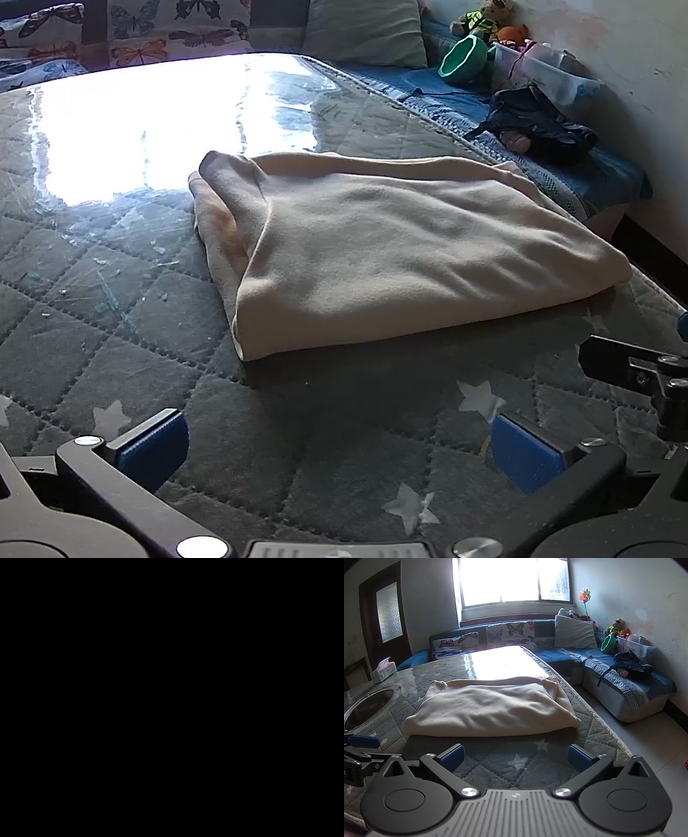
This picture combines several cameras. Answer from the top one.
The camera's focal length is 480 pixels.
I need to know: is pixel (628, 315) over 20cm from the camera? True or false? true
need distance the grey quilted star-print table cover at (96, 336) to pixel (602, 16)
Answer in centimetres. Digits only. 217.8
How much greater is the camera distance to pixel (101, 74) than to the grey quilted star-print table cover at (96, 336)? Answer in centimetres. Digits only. 32.0
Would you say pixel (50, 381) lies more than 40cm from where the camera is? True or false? false
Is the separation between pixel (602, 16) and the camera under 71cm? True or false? false
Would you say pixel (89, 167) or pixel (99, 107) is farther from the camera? pixel (99, 107)
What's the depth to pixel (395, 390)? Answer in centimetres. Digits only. 20.5
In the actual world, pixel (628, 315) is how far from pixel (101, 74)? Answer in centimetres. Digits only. 64.2
